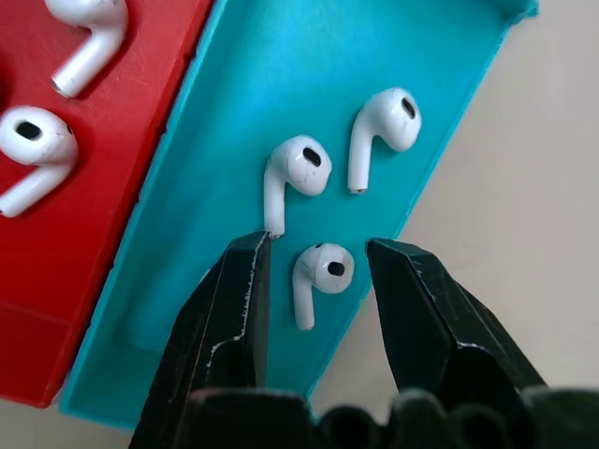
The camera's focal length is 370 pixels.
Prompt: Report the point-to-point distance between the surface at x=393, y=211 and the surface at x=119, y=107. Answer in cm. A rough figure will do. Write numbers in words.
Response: Nine centimetres.

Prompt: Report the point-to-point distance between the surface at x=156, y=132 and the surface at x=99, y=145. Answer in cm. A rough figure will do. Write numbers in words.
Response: Two centimetres.

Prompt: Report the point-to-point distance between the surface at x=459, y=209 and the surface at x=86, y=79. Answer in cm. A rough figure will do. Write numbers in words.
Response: Twelve centimetres.

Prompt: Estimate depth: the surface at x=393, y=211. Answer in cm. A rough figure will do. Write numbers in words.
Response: Thirteen centimetres.

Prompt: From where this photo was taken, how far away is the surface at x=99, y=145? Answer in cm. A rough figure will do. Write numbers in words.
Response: Ten centimetres.

